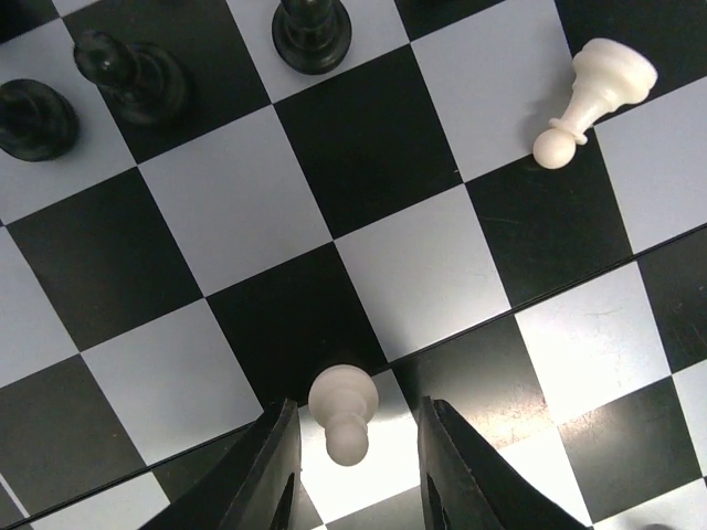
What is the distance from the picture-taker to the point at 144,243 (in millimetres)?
94

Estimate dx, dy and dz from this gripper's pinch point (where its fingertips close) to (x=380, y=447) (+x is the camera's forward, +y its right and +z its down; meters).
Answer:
(0.011, 0.005, 0.009)

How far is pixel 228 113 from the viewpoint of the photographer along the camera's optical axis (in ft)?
0.297

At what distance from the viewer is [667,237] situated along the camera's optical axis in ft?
0.331

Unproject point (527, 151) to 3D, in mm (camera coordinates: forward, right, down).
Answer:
(95, 38, -26)

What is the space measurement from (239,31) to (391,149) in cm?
3.9

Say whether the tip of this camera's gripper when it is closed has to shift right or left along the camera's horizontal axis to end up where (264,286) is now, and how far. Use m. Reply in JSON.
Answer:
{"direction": "left", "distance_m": 0.022}

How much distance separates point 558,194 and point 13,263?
122 mm

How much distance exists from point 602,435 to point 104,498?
12.5cm

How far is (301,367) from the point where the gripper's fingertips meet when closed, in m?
0.019

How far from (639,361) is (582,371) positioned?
0.048ft

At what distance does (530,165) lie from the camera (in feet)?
0.315

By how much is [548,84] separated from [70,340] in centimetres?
12.1

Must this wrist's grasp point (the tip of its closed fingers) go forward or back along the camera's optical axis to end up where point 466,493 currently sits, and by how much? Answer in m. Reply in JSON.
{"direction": "back", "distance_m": 0.034}

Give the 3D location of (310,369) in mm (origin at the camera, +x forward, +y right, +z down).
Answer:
(101, -11, 23)

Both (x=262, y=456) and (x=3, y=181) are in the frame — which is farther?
(x=3, y=181)

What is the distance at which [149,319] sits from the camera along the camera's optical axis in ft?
0.319

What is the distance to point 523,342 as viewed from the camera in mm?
103

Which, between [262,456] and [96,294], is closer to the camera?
[262,456]

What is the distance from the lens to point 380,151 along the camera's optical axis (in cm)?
9.4

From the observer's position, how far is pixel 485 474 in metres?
0.061

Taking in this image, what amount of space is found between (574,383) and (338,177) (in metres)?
0.076

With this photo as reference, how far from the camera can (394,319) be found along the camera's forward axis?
0.329 ft

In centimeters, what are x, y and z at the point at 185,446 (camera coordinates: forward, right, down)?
(10.3, -4.1, 4.3)

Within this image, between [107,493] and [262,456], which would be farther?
[107,493]
